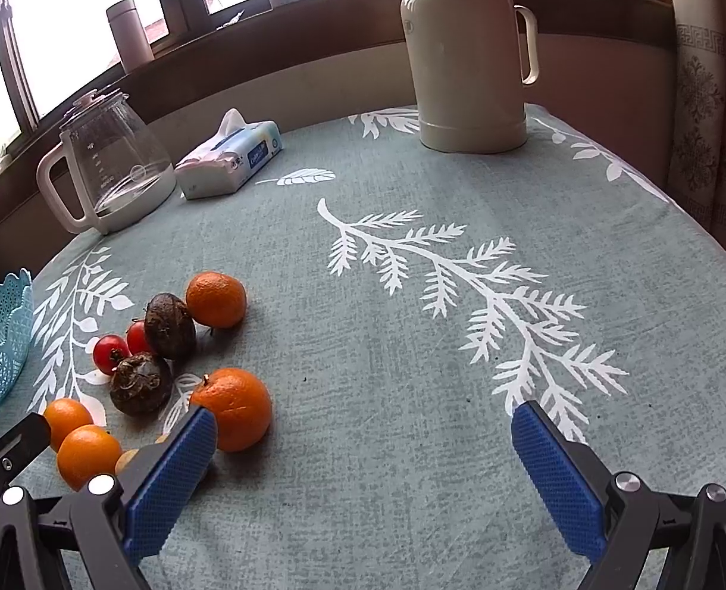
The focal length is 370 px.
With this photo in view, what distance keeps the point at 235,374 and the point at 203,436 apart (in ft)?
0.179

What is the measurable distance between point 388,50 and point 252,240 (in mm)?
455

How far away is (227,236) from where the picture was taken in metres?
0.314

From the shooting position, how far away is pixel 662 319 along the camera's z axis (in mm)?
150

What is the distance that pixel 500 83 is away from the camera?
0.305 m

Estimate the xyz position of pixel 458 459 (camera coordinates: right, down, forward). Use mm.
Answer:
(38, 66, 133)

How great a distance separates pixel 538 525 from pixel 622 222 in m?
0.214

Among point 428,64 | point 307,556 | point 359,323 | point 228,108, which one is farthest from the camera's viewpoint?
point 228,108

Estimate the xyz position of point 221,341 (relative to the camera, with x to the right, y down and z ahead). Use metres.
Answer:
(-0.089, 0.029, 0.217)

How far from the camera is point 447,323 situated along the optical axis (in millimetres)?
188

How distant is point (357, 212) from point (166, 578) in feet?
0.900

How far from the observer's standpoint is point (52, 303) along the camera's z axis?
323mm

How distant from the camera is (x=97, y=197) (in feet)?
1.386

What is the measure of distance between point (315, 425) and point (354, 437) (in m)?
0.020

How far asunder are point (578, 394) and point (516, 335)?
44mm

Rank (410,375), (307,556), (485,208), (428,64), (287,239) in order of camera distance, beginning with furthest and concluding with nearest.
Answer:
(428,64)
(287,239)
(485,208)
(410,375)
(307,556)

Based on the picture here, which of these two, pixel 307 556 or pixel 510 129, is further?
pixel 510 129

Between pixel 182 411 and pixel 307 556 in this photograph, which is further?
pixel 182 411

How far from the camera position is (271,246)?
0.929 ft

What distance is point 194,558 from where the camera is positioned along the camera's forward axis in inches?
4.52

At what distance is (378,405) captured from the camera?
16.1 cm

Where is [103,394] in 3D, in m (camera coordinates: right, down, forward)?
(-0.183, 0.069, 0.204)

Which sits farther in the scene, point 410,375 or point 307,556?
point 410,375
